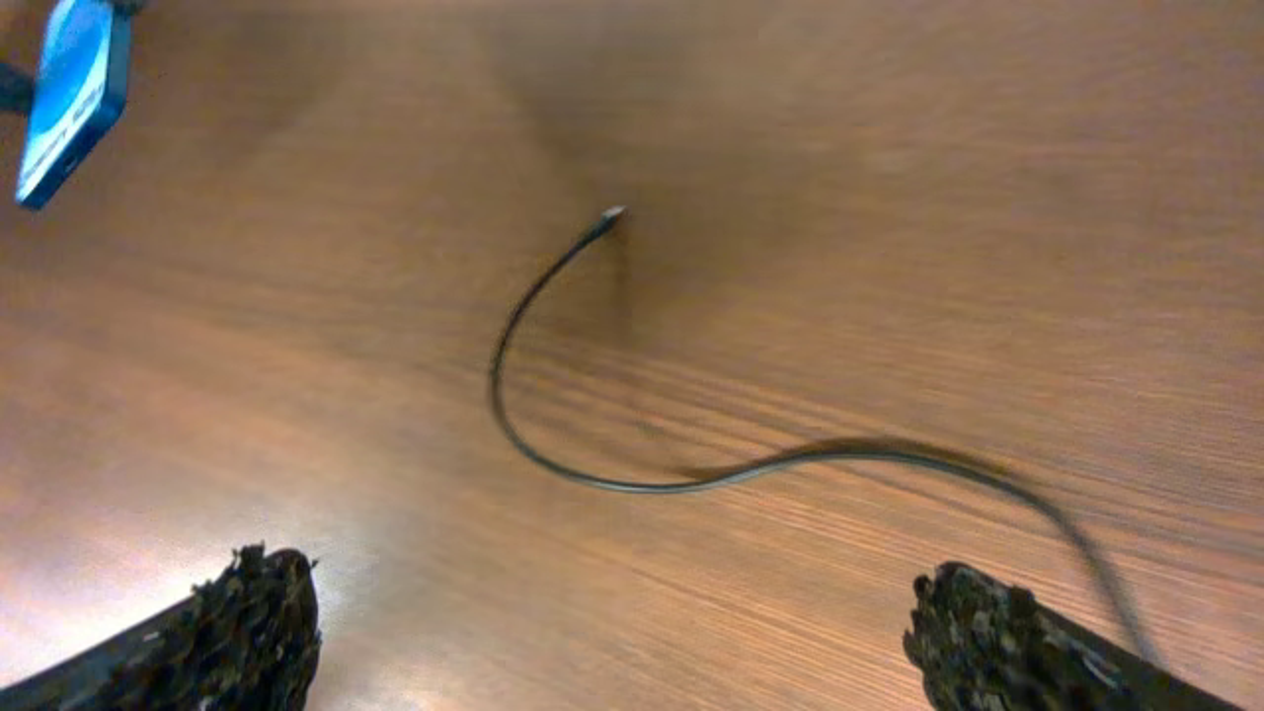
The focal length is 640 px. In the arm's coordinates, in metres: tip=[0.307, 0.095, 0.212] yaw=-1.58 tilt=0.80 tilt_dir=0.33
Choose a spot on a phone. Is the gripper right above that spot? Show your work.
Phone: at (81, 79)
Spot straight below the gripper: (783, 574)
Error right in the picture ≈ -0.263 m
Error up in the picture ≈ 0.199 m
Picture right, in the arm's axes = (cos(yaw), sin(yaw)) = (cos(-1.58), sin(-1.58)) = (-0.009, -1.000)
Picture up, in the arm's axes = (-sin(yaw), cos(yaw)) = (1.000, -0.009)
Move = error right × picture right + error up × picture up = -0.263 × (-0.009, -1.000) + 0.199 × (1.000, -0.009) = (0.201, 0.261) m
Target = tip + move = (0.307, 0.095) + (0.201, 0.261) = (0.508, 0.356) m
Distance to move = √(0.201² + 0.261²) = 0.329 m
Lined up (within 0.02 m)? 0.329 ≥ 0.02, so no
